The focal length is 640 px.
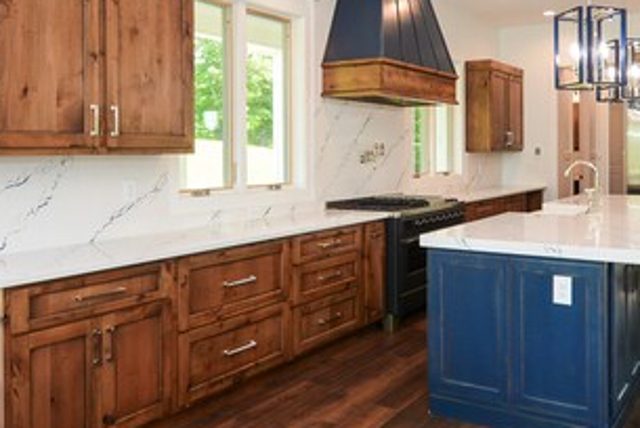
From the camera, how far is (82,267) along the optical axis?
9.52 ft

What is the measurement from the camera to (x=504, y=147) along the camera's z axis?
737cm

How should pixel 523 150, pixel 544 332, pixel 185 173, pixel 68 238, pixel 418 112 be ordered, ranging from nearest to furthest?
pixel 544 332 < pixel 68 238 < pixel 185 173 < pixel 418 112 < pixel 523 150

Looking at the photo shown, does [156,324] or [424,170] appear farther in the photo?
[424,170]

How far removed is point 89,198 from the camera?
140 inches

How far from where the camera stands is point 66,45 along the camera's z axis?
3.03 m

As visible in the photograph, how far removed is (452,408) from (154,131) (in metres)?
2.06

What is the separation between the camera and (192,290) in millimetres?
3379

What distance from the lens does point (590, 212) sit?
4085 millimetres

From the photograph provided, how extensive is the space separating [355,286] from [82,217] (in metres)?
1.83

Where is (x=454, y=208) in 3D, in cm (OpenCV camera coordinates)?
(113, -5, 526)

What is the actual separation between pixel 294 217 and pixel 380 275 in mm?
804

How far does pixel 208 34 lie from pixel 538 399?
299cm

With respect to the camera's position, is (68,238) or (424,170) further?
(424,170)

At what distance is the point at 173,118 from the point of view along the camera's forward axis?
11.6ft

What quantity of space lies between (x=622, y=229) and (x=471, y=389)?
1.13 m

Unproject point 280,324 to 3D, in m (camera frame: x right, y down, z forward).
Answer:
(-0.21, 0.62, 3.94)

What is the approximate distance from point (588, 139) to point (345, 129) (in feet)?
12.8

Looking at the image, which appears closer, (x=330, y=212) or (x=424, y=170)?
(x=330, y=212)

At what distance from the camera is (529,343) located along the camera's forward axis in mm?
2959

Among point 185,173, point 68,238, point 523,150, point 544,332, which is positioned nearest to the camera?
point 544,332

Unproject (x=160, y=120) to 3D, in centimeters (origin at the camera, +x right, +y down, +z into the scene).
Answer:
(-81, -50, 347)

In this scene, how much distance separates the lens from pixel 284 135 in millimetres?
4925
